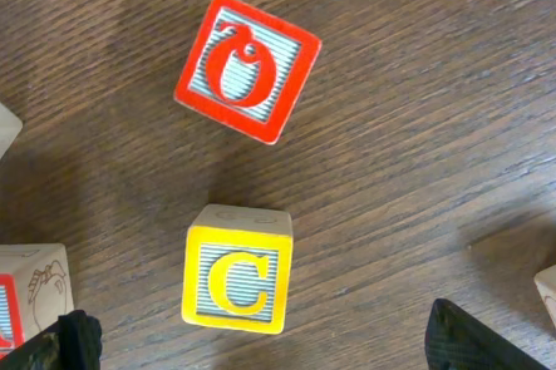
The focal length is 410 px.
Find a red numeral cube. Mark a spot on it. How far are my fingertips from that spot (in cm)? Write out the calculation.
Where the fingertips would meet: at (245, 331), depth ≈ 9.5 cm
Red numeral cube: at (252, 54), depth ≈ 10.5 cm
Ahead = object depth − fingertip depth = 10.5 − 9.5 = 1.0 cm
Right of the fingertips ≈ 0.2 cm
Down from the fingertips ≈ -6.8 cm
Total distance = √(ahead² + right² + down²) = √(1.0² + 0.2² + (-6.8)²) = 6.9 cm
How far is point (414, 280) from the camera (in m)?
0.142
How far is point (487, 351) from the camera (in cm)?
7.6
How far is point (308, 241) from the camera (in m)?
0.143
